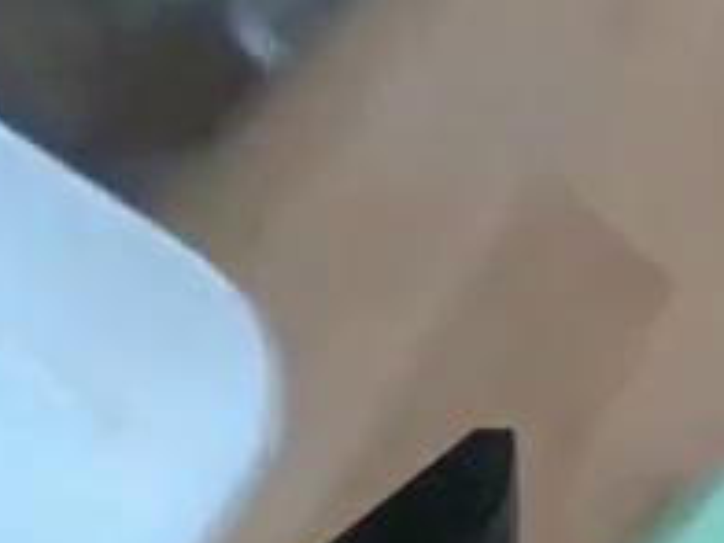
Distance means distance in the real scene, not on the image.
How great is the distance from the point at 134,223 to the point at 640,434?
0.159m

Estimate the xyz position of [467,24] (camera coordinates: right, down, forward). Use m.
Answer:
(0.029, -0.066, 0.320)

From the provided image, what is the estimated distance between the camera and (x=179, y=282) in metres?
0.189

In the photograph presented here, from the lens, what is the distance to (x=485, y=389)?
0.943 feet

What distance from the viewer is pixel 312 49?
0.302 meters

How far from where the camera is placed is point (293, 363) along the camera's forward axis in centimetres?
27.5

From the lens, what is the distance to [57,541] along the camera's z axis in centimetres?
24.6

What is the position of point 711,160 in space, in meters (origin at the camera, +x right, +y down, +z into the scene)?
(0.100, -0.032, 0.331)

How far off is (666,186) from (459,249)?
0.222 feet

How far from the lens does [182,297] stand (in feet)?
0.627

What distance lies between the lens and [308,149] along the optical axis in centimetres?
29.3

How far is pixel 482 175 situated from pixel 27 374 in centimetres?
11.9

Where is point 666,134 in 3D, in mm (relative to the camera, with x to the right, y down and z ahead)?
(86, -39, 329)

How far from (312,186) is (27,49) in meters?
0.069

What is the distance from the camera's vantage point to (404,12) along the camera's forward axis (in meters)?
0.314

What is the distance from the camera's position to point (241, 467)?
0.184 meters
